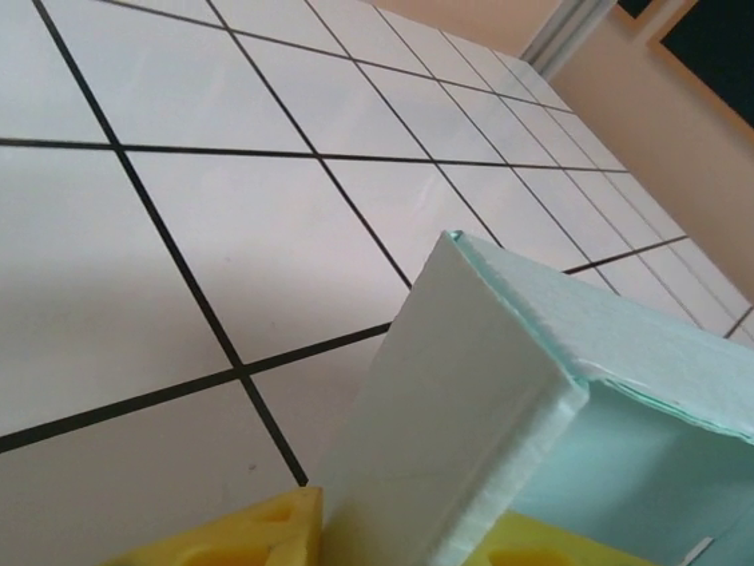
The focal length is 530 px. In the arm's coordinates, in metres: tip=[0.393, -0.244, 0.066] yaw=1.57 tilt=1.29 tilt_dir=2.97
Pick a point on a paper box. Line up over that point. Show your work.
Paper box: pixel (479, 402)
Going straight down, the gripper lands at: (377, 516)
Gap right in the picture ≈ -0.008 m (measured parallel to the ground, though from here the point appears right of the landing spot)
Gap up in the picture ≈ -0.002 m
Picture right, in the arm's axes = (cos(yaw), sin(yaw)) = (cos(1.57), sin(1.57)) = (0.001, 1.000)
Picture up, in the arm's axes = (-sin(yaw), cos(yaw)) = (-1.000, 0.001)
Move = gap right × picture right + gap up × picture up = -0.008 × (0.001, 1.000) + (-0.002) × (-1.000, 0.001) = (0.002, -0.008) m
Target = tip + move = (0.393, -0.244) + (0.002, -0.008) = (0.395, -0.252) m
Distance to move = √(0.002² + (-0.008)²) = 0.008 m
Lined up to begin with (within 0.02 m)? 0.008 < 0.02, so yes
